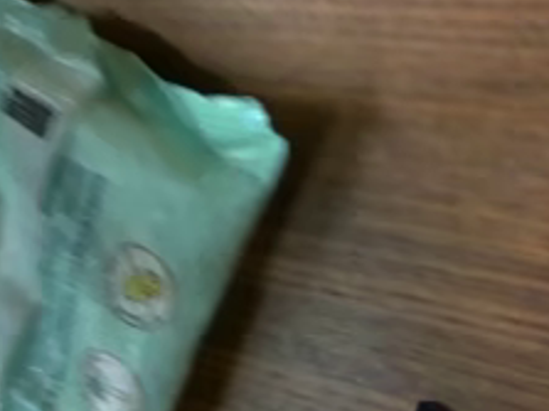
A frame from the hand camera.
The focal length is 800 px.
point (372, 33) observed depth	11.3 centimetres
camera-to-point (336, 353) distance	13.3 centimetres
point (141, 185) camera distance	11.4 centimetres
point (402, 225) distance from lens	12.0 centimetres
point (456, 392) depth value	12.5 centimetres
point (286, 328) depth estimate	13.6 centimetres
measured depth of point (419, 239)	12.0 centimetres
